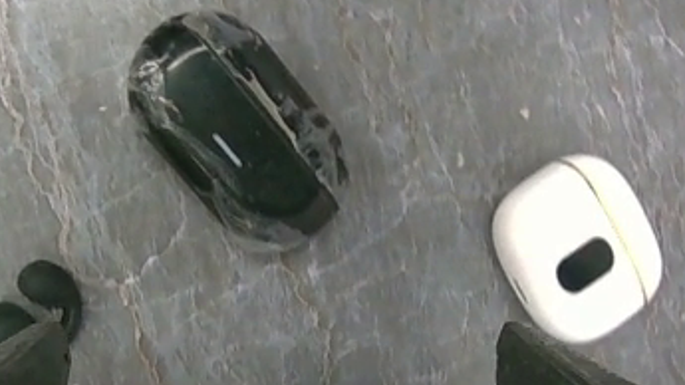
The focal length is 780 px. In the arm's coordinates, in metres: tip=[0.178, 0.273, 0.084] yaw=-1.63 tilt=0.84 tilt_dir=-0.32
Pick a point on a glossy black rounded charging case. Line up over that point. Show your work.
Glossy black rounded charging case: at (221, 108)
Spot straight below the gripper: (211, 301)
Offset right in the picture: about -0.002 m
Offset up in the picture: about 0.051 m
Picture right, in the arm's axes = (cos(yaw), sin(yaw)) = (cos(-1.63), sin(-1.63)) = (-0.059, -0.998)
Picture up, in the arm's axes = (-sin(yaw), cos(yaw)) = (0.998, -0.059)
Move = offset right * picture right + offset up * picture up = -0.002 * (-0.059, -0.998) + 0.051 * (0.998, -0.059) = (0.051, -0.001) m
Target = tip + move = (0.178, 0.273) + (0.051, -0.001) = (0.229, 0.272) m
Length of the move = sqrt(0.051^2 + (-0.001)^2) = 0.051 m
Already lined up (within 0.02 m)? 0.051 >= 0.02, so no
